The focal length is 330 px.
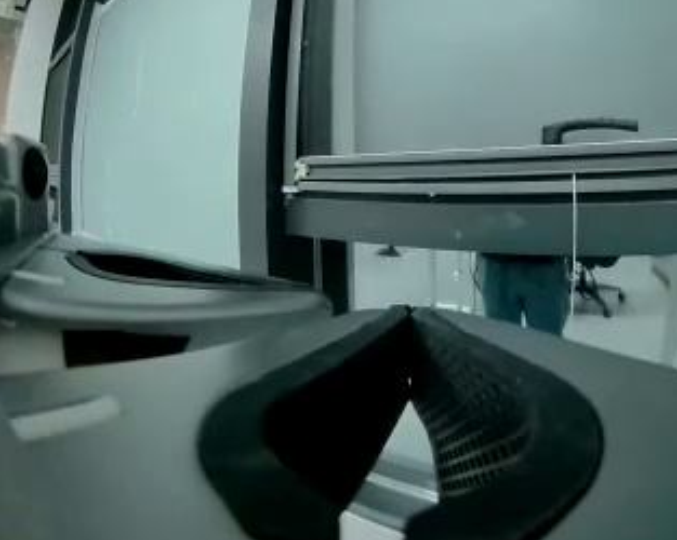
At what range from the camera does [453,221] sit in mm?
505

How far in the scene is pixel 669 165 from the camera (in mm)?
273

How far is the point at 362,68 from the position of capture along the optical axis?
611mm

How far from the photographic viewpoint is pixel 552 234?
406 millimetres

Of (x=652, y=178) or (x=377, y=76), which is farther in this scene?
(x=377, y=76)

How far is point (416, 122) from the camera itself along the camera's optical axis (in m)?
0.574

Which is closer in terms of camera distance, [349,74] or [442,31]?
[442,31]

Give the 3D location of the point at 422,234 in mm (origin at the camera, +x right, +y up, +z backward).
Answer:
(142, 56, -550)

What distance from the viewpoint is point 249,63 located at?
65.9cm

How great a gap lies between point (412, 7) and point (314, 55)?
24.2 centimetres

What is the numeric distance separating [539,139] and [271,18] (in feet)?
2.050

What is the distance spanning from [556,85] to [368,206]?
15.77 inches

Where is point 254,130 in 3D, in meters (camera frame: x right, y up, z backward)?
(-0.202, 0.302, -0.703)

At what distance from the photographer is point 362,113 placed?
2.129 feet

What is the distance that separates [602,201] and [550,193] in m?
0.074

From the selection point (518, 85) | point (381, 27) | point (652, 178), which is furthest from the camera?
point (381, 27)

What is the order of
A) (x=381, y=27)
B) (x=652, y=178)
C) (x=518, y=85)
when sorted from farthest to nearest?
(x=381, y=27), (x=518, y=85), (x=652, y=178)

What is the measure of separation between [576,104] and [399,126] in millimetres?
343

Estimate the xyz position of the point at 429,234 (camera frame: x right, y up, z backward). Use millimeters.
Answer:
(151, 55, -541)

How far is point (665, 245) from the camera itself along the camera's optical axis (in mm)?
311

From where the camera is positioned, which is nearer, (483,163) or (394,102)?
(483,163)

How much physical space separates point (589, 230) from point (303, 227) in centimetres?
54.8

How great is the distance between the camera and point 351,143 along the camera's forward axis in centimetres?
68.7
